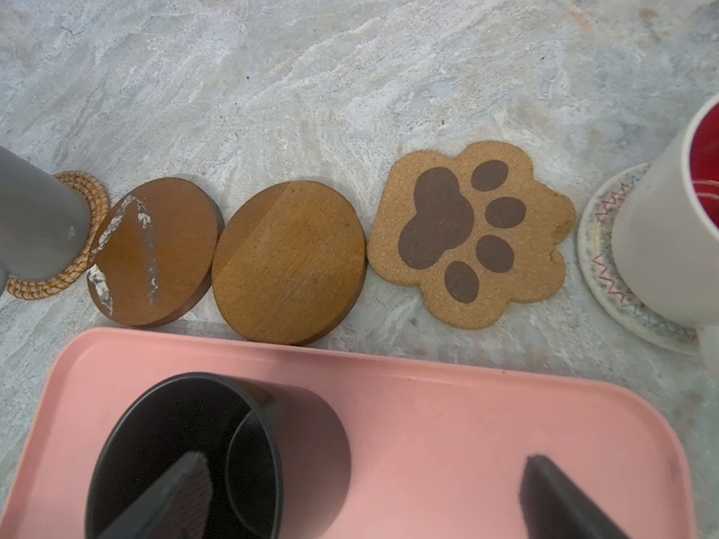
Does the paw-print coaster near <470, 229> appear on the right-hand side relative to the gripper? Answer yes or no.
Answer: Yes
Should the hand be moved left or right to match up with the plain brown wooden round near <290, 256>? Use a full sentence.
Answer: Relative to the end effector, the plain brown wooden round near <290, 256> falls on the left.
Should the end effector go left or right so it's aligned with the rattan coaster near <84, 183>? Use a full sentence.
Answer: Relative to my fingers, the rattan coaster near <84, 183> is on my left.
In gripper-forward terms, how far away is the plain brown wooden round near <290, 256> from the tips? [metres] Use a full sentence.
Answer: The gripper's remaining advance to be level with the plain brown wooden round near <290, 256> is 0.173 metres.
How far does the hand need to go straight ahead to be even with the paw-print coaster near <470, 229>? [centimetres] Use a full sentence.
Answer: Along the gripper's pointing direction, the paw-print coaster near <470, 229> lies ahead of the fingertips by 16.3 centimetres.
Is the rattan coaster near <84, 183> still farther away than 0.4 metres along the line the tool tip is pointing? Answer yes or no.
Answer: No
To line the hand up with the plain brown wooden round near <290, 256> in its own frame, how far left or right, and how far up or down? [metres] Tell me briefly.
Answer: It's 0.046 metres to the left and 0.033 metres down.
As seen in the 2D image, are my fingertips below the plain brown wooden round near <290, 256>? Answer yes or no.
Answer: Yes.
